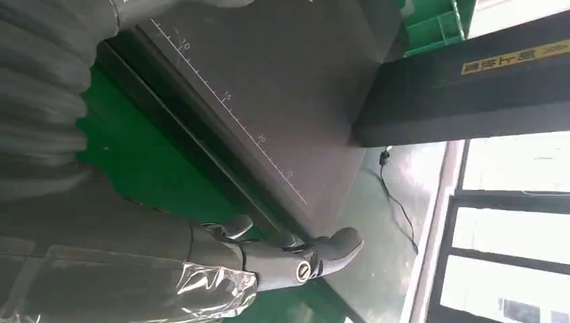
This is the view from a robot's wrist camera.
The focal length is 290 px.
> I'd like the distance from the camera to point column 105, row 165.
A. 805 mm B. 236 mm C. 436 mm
B
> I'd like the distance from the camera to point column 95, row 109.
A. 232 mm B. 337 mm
A
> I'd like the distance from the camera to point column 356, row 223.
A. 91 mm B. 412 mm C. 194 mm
B
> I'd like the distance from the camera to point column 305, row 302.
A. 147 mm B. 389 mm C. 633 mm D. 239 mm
B
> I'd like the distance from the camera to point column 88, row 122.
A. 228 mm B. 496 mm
A
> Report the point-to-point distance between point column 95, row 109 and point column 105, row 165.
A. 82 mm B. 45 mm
B
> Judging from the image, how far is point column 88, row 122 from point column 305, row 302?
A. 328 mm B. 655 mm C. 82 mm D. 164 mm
A
